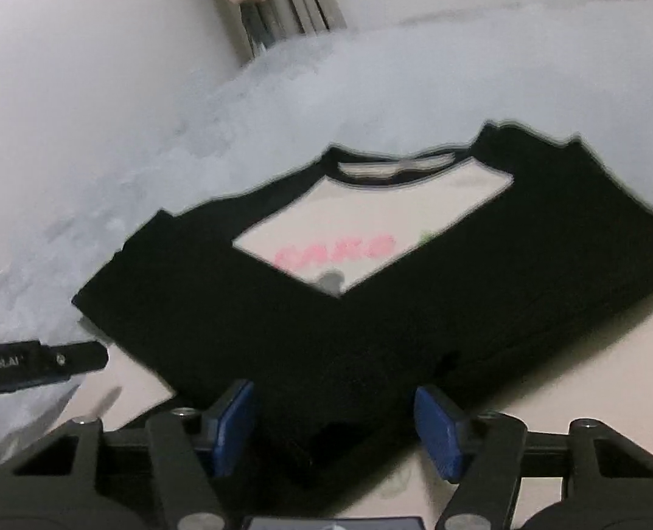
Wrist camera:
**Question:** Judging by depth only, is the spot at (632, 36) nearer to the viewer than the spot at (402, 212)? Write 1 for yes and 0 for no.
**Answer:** 0

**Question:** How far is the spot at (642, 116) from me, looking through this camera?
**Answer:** 32.3 centimetres

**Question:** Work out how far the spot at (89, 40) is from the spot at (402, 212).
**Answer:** 159.5 centimetres

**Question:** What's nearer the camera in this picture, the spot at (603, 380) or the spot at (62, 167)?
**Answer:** the spot at (603, 380)

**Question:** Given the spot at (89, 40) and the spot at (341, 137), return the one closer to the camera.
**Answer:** the spot at (341, 137)

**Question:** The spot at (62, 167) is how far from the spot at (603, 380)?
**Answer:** 151.2 centimetres

